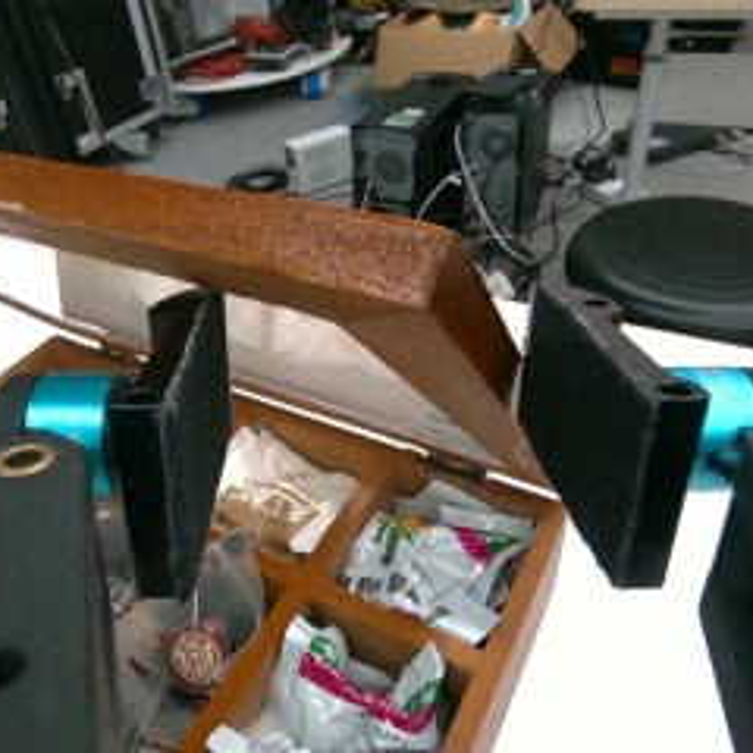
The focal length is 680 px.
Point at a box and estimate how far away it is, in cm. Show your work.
Position in the image: (431, 39)
Edges: (377, 50), (574, 31)
Size in pixels = √((574 − 377)² + (50 − 31)²) = 198 px
True size ≈ 66.6 cm
Distance from the camera = focal length × true size ÷ size in pixels = 680 × 66.6 ÷ 198 = 228.7 cm
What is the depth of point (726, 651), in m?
0.07
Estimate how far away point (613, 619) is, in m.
0.25
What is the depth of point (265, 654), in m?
0.20
